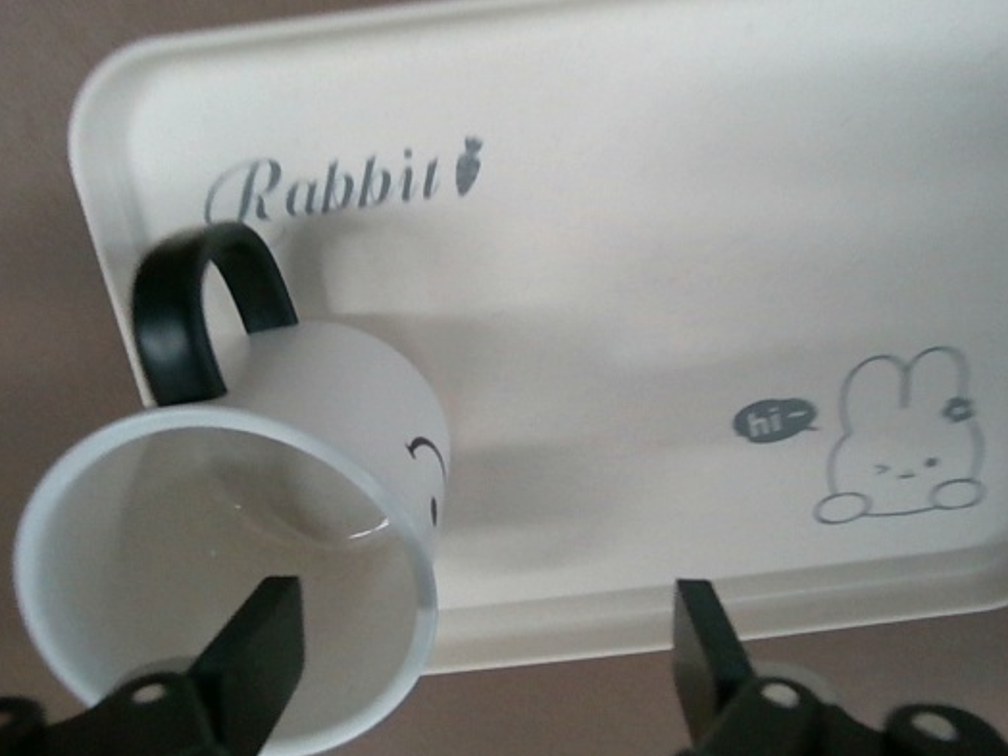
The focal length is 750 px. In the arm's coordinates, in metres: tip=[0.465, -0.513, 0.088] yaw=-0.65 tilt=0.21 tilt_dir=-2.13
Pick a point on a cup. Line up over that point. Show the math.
Cup: at (222, 512)
Where the gripper would land: (496, 451)
Offset right in the picture ~ -0.090 m
Offset up in the picture ~ -0.013 m
Picture right, in the arm's axes = (cos(yaw), sin(yaw)) = (cos(-0.65), sin(-0.65)) = (0.796, -0.605)
Picture up, in the arm's axes = (-sin(yaw), cos(yaw)) = (0.605, 0.796)
Move = offset right * picture right + offset up * picture up = -0.090 * (0.796, -0.605) + (-0.013) * (0.605, 0.796) = (-0.080, 0.044) m
Target = tip + move = (0.465, -0.513) + (-0.080, 0.044) = (0.385, -0.469) m
Distance to move = sqrt((-0.080)**2 + 0.044**2) = 0.091 m
Lined up before moving (within 0.02 m)? 0.091 >= 0.02, so no
